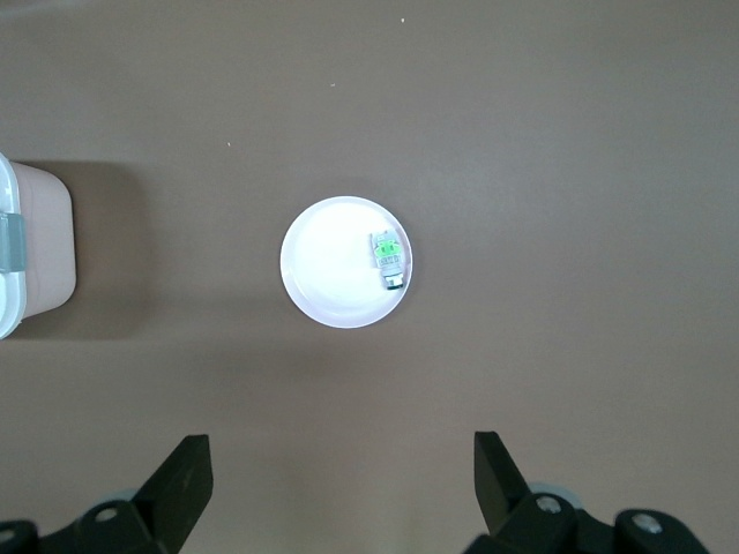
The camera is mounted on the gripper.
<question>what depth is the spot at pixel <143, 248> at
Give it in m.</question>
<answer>Around 0.643 metres</answer>
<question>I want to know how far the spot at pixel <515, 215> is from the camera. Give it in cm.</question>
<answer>Around 63.3 centimetres</answer>
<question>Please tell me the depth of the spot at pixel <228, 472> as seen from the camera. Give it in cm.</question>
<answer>Around 67.7 centimetres</answer>
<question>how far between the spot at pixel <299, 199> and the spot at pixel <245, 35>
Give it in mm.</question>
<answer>Around 236 millimetres</answer>
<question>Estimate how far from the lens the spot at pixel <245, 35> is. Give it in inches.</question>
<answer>Around 24.1 inches</answer>
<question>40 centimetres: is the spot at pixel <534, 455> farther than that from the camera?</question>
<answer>Yes</answer>
